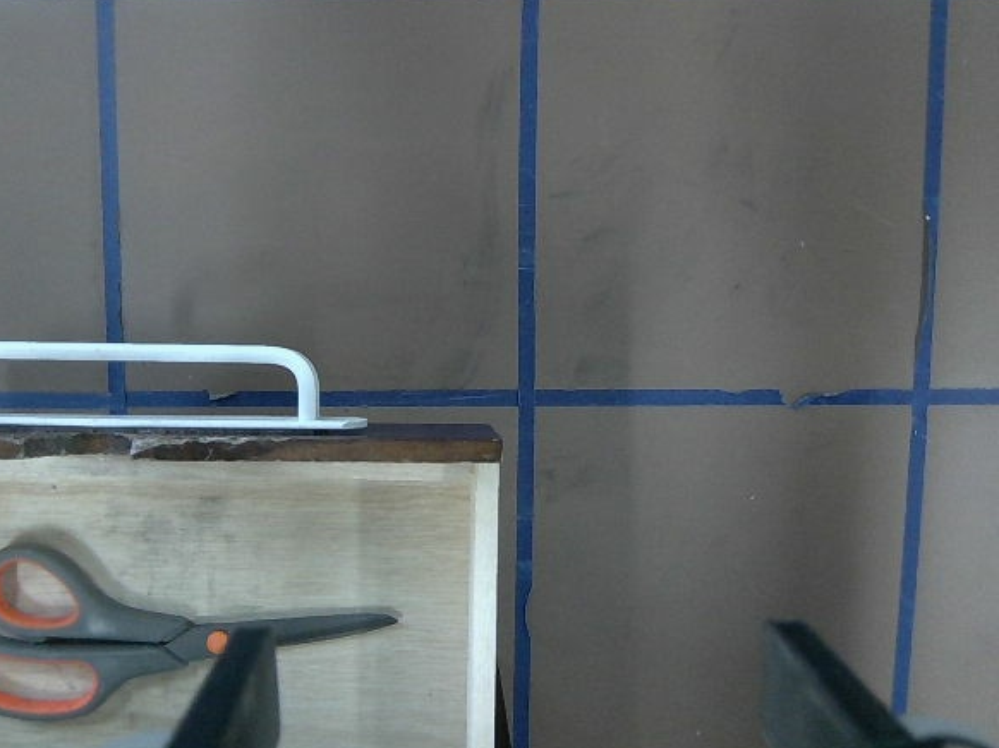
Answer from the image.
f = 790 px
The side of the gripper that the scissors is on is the left.
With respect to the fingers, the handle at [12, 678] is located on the left.
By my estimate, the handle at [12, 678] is 0.362 m from the camera.
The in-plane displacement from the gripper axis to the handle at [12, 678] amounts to 0.215 m to the left and 0.111 m down.
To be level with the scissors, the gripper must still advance 0.194 m.
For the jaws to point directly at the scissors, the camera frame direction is down.
